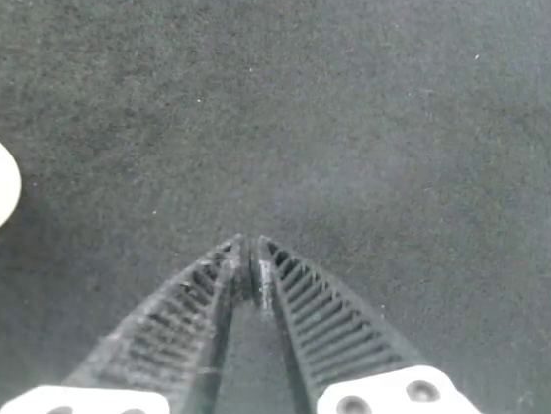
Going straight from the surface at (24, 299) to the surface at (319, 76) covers 5.2 inches.
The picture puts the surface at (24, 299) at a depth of 6.0 inches.
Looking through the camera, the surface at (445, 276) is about 6.9 inches away.
